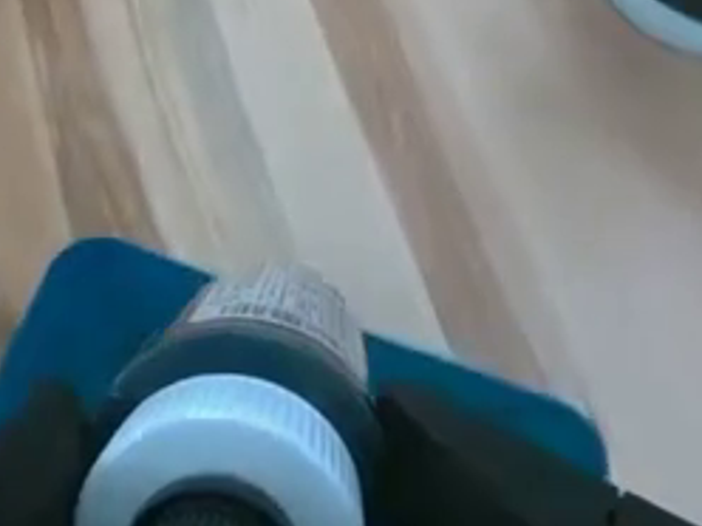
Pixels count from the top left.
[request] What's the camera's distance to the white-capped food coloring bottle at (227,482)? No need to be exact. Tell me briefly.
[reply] The white-capped food coloring bottle at (227,482) lies at roughly 8 centimeters from the camera.
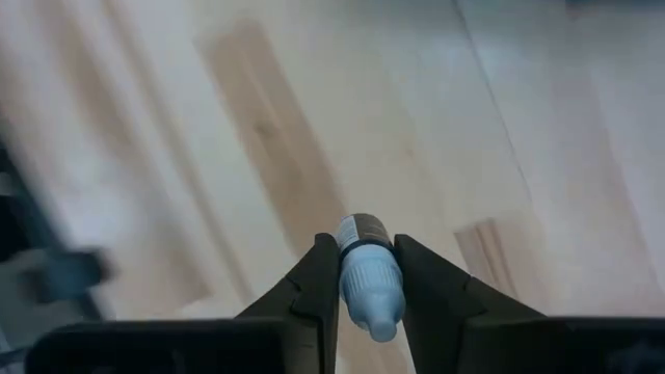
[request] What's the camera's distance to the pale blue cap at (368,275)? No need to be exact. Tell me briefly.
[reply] The pale blue cap at (368,275) lies at roughly 8 centimeters from the camera.
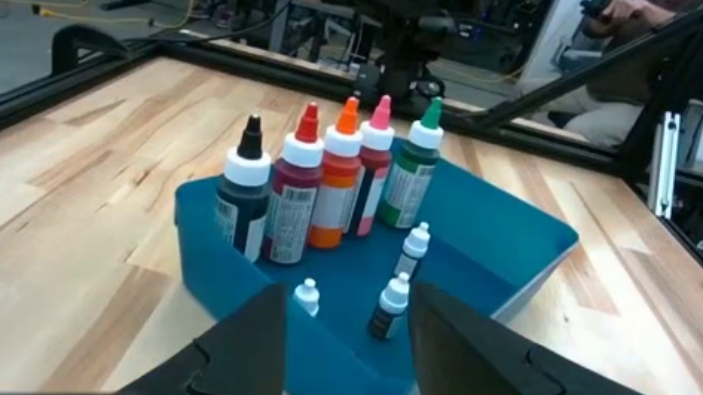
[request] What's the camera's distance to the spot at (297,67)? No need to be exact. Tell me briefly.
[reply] The spot at (297,67) lies at roughly 81 centimeters from the camera.
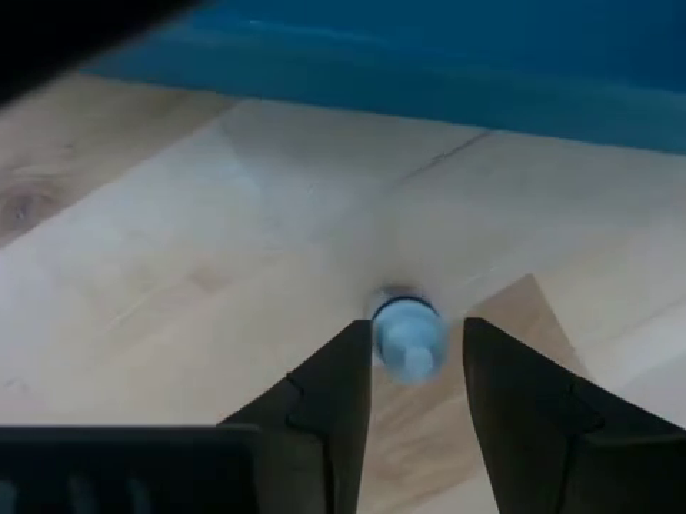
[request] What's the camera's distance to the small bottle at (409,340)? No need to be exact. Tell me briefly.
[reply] The small bottle at (409,340) lies at roughly 10 centimeters from the camera.
